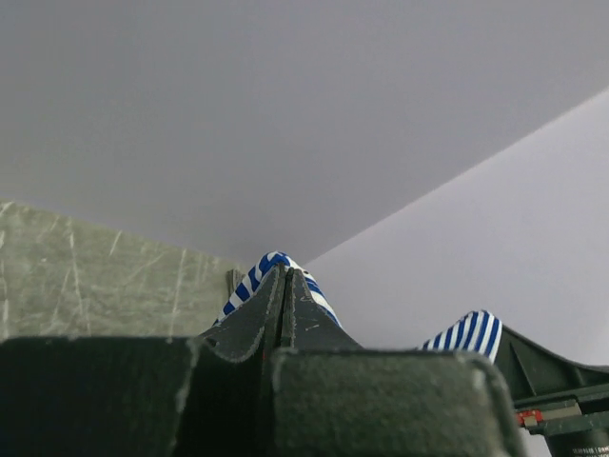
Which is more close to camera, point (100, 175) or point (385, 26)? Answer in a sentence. Between point (100, 175) and point (385, 26), the one that comes first in depth is point (385, 26).
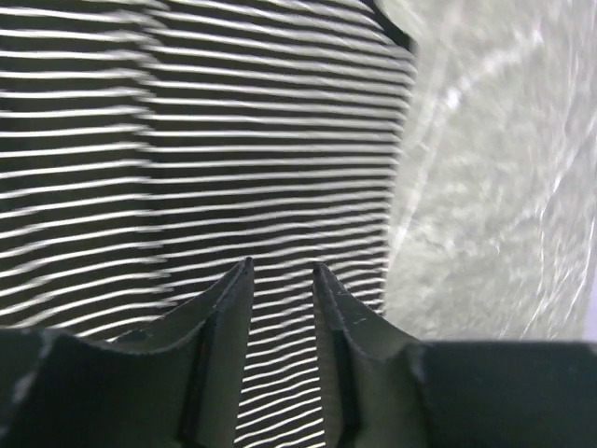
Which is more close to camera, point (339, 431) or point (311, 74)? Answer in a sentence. Between point (339, 431) and point (311, 74), the one that comes first in depth is point (339, 431).
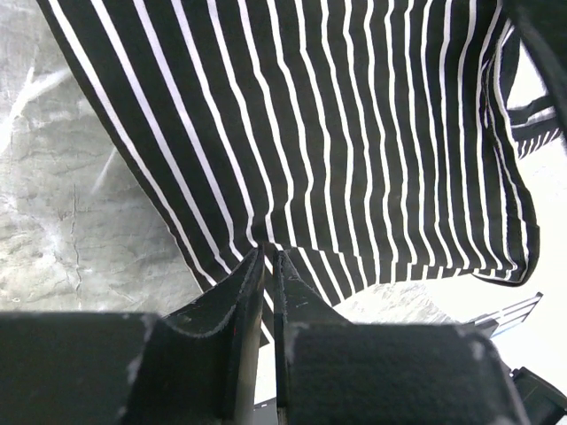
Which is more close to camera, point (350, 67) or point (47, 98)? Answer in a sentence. Between point (350, 67) and point (47, 98), the one that comes first in depth is point (47, 98).
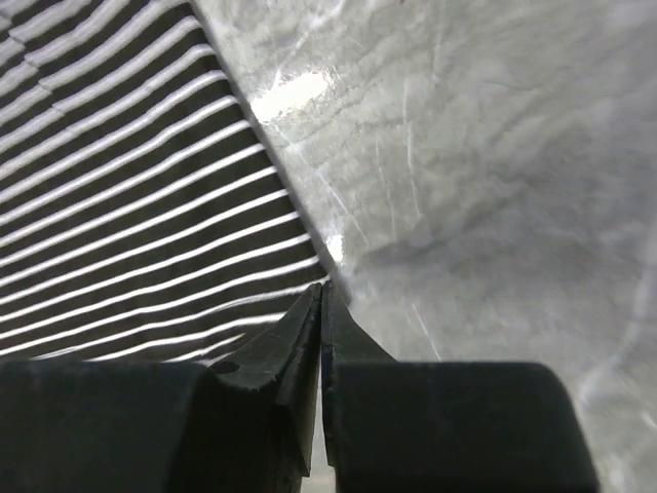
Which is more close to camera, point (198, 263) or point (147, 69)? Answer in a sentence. Between point (198, 263) and point (147, 69), the one that comes first in depth is point (147, 69).
